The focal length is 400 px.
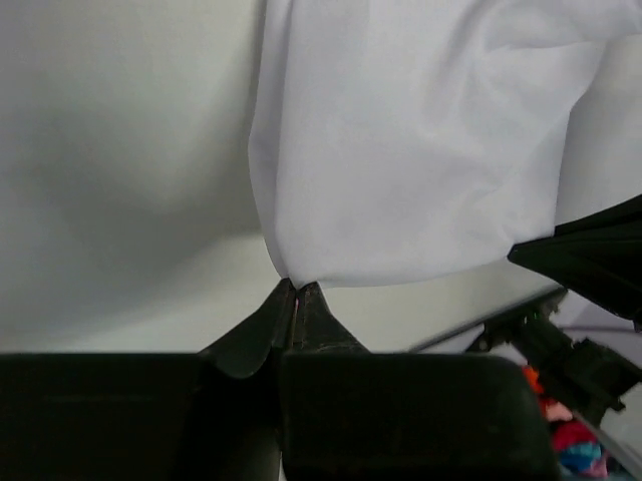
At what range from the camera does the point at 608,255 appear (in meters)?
0.23

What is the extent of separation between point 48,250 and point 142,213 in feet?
0.12

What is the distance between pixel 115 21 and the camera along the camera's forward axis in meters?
0.12

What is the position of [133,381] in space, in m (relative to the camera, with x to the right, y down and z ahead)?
(-0.015, 0.012, 0.033)

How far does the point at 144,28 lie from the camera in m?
0.12

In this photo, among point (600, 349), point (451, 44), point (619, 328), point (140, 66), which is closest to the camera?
point (140, 66)

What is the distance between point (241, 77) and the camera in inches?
5.85

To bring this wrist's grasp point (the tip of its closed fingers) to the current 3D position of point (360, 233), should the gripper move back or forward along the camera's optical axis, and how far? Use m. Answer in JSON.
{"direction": "forward", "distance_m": 0.043}

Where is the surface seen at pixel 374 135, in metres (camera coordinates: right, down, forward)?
(0.029, -0.052, 0.188)

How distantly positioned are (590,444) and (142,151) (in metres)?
0.91

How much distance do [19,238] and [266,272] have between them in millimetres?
117

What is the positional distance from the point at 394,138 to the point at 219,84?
3.52 inches

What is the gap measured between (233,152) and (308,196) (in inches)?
1.47

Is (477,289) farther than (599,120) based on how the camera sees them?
Yes

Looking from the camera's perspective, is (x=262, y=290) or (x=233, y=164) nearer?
(x=233, y=164)

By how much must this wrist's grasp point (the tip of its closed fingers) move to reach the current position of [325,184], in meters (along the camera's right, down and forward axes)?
(0.011, -0.044, 0.031)

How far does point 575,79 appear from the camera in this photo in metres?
0.24

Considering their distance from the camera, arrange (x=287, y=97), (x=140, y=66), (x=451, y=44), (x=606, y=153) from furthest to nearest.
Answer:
(x=606, y=153), (x=451, y=44), (x=287, y=97), (x=140, y=66)

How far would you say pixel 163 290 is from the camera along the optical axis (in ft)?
0.64

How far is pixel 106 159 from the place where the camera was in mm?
143

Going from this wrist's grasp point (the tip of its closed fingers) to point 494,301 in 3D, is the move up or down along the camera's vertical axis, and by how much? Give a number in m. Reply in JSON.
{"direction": "down", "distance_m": 0.051}

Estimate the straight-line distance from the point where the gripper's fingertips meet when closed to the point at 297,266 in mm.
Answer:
10

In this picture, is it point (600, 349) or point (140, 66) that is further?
point (600, 349)

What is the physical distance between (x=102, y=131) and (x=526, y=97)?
224mm

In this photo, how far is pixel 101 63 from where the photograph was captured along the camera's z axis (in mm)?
123

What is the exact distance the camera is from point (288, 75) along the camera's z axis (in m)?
0.15

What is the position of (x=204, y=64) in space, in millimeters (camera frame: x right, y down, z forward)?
(-39, -64, 139)
